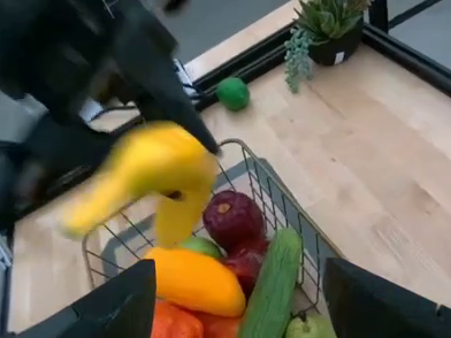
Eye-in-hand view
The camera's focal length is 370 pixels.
(1) Suppose a lens blur is added that grows stronger with distance from the camera. Which of the green ball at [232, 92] or the yellow banana would be less blurred?
a. the green ball
b. the yellow banana
Solution: b
(2) If the cucumber were perfectly sharp in this shot, would any blur on the yellow banana come from it being behind the focus or in front of the focus?
a. behind the focus
b. in front of the focus
Solution: b
(3) Applying a synthetic depth-of-field filter focused right near the lens, which would lose more detail, the cucumber or the green ball?
a. the green ball
b. the cucumber
Solution: a
(4) Picture this frame reflected across its horizontal center line. On which side of the cucumber, left or right, does the yellow banana land?
a. left
b. right
Solution: a
(5) Which way would a fan aimed from the yellow banana at the cucumber push the air, left or right as seen by the camera?
a. left
b. right
Solution: b
